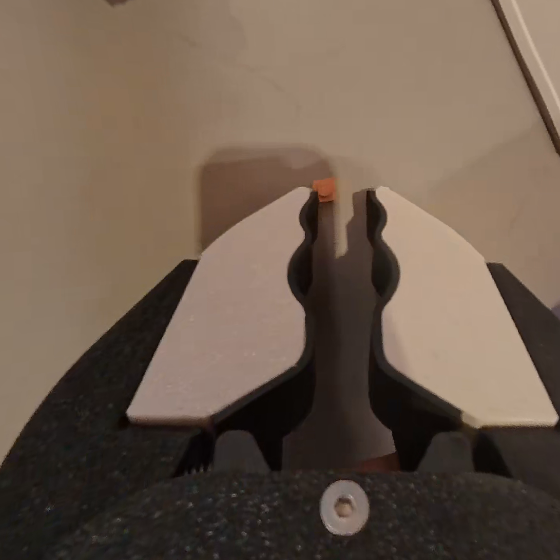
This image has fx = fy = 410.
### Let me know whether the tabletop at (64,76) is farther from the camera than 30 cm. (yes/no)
No.

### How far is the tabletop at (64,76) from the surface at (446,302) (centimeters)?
15.6 cm.

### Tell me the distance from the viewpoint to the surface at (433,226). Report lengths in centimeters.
10.1 cm.

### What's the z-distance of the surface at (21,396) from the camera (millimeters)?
165 mm.

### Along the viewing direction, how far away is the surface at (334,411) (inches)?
5.9 in.

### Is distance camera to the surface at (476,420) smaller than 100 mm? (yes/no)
Yes.

